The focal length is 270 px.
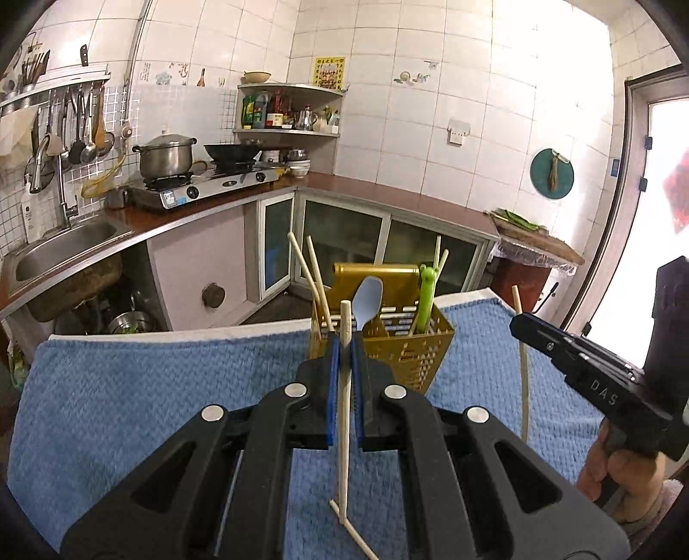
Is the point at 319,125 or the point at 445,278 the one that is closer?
the point at 445,278

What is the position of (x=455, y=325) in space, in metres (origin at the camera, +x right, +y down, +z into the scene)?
(0.224, 0.101, 0.497)

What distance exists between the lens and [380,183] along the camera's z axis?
5.941ft

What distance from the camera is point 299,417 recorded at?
0.067 meters

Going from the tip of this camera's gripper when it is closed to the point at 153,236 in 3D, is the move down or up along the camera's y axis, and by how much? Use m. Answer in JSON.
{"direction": "up", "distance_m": 0.167}

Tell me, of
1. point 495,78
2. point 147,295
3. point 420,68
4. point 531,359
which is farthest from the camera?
point 420,68

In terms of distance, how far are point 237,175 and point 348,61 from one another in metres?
1.284

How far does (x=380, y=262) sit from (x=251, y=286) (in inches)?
28.28

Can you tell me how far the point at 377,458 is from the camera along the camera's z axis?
252mm

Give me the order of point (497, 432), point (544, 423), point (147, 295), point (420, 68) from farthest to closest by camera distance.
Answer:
1. point (420, 68)
2. point (147, 295)
3. point (544, 423)
4. point (497, 432)

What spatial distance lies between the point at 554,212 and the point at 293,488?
6.499 ft

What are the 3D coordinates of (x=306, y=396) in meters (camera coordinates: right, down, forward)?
(-0.011, 0.036, 0.072)

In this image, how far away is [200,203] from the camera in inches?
36.84

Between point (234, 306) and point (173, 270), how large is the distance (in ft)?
1.687

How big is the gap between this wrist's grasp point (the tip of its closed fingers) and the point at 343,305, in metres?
0.020

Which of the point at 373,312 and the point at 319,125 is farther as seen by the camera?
the point at 319,125

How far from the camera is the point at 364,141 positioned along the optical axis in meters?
1.720

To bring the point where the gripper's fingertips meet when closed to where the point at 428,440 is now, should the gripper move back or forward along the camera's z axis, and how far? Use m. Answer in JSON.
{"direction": "back", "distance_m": 0.078}

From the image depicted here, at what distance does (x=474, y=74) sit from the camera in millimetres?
1210

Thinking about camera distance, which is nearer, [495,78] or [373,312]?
[373,312]

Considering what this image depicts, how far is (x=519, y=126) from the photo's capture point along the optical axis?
48.80 inches

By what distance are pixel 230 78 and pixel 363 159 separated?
111.0cm

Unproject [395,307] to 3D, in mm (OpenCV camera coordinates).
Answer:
(65, 42, 337)

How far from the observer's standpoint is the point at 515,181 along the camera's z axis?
1.409 m

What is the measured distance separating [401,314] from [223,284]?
110.7 centimetres

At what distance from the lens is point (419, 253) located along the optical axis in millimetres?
1352

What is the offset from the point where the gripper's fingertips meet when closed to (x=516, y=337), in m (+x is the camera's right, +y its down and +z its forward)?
(0.129, 0.012, 0.034)
